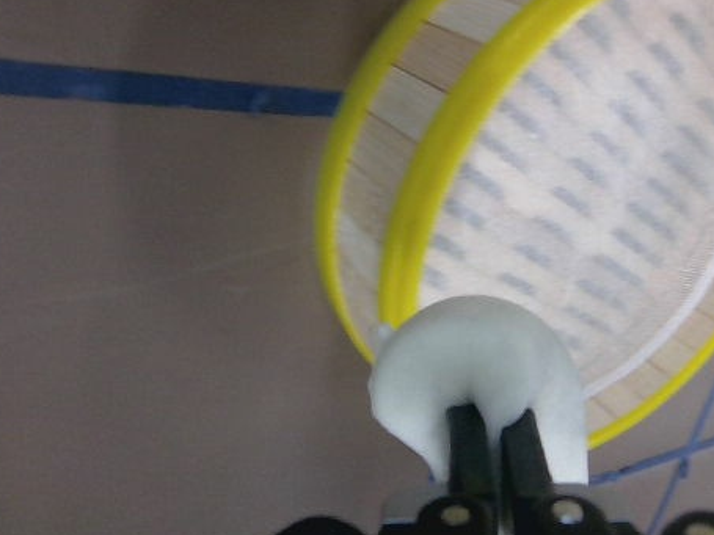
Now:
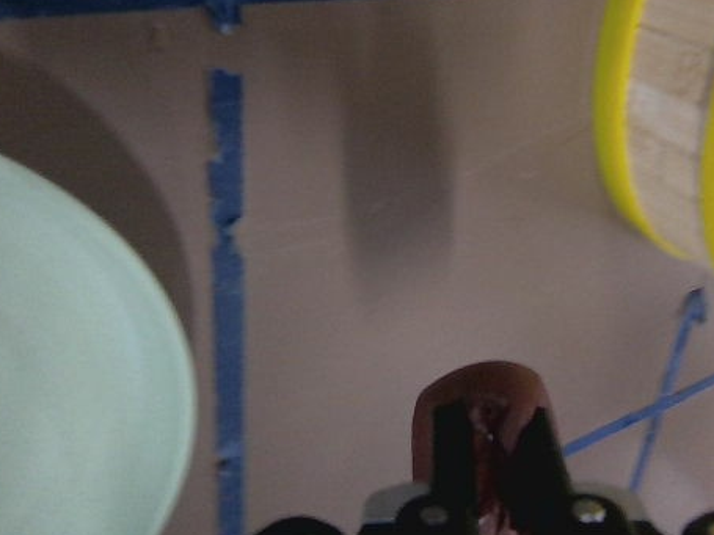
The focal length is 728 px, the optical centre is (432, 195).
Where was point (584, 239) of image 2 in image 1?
[309, 359]
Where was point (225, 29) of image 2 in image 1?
out of view
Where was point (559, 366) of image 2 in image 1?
[281, 486]
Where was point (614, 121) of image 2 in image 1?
[328, 248]
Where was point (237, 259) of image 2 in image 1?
out of view
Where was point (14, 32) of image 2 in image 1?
out of view
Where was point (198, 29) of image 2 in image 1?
out of view
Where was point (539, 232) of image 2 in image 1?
[253, 347]
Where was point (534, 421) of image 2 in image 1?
on the gripper
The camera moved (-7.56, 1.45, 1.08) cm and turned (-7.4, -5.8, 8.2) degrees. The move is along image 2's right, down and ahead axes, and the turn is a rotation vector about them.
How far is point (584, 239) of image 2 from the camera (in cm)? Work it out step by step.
Match in image 1: (309, 359)
Lens distortion: small
With the camera's turn undone = (309, 359) rotated by (7.4, 5.8, -8.2) degrees = (403, 272)
Parallax in x = 403 − 584 = -181 px
Pixels from centre = 403 − 432 = -29 px
Depth = (focal length × move right − pixels from centre × move ahead) ÷ parallax = (728 × (-7.56) − (-29) × 1.08) ÷ (-181) = (-5503.68 − (-31.32)) ÷ (-181) = -5472.36 ÷ (-181) = 30.2 cm
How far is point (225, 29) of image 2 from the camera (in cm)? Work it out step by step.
Match in image 1: out of view, so can't triangulate
Estimated depth ≈ 18.4 cm
